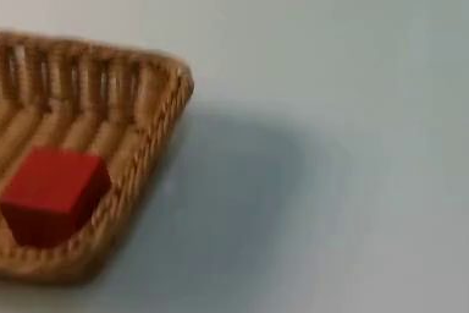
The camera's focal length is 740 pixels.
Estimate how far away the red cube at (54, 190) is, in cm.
48.6
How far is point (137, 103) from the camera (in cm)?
58.5
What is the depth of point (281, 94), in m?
0.629
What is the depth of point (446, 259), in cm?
50.5
